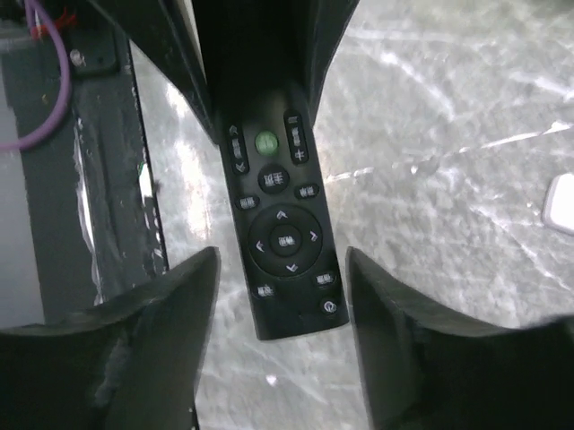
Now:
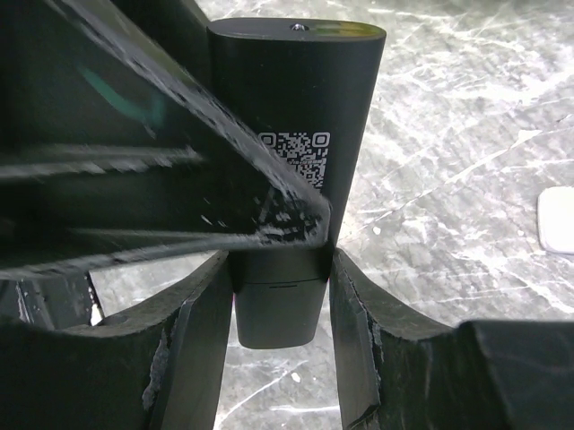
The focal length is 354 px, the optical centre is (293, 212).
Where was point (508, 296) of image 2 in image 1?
[504, 251]
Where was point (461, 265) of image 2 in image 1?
[474, 218]
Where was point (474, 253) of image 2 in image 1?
[487, 211]
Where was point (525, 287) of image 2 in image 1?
[519, 248]
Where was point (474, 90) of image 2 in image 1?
[527, 77]
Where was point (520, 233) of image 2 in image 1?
[528, 205]
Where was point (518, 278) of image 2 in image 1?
[516, 240]
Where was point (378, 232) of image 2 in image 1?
[414, 171]
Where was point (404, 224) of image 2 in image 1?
[438, 171]
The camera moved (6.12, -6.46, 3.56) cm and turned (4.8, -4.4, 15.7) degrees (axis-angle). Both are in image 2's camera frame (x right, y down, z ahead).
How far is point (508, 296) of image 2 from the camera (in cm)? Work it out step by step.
In image 1: (504, 251)
Lens distortion: small
Without the rotation = (504, 251) rotated by (-4.8, 4.4, -15.7) degrees = (551, 218)
Shift in y = 218 - 296 = -78 px
Pixels from centre = 218 - 212 = 6 px
Depth = (focal length * move down - pixels from centre * move ahead) / shift = (354 * (-6.46) - 6 * 3.56) / (-78) = (-2286.84 - 21.36) / (-78) = -2308.2 / (-78) = 29.6 cm
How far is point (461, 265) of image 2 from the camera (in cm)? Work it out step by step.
In image 1: (474, 218)
Lens distortion: small
Without the rotation = (474, 218) rotated by (-4.8, 4.4, -15.7) degrees = (508, 193)
Shift in y = 193 - 265 = -72 px
Pixels from centre = 193 - 212 = -19 px
Depth = (focal length * move down - pixels from centre * move ahead) / shift = (354 * (-6.46) - (-19) * 3.56) / (-72) = (-2286.84 - (-67.64)) / (-72) = -2219.2 / (-72) = 30.8 cm
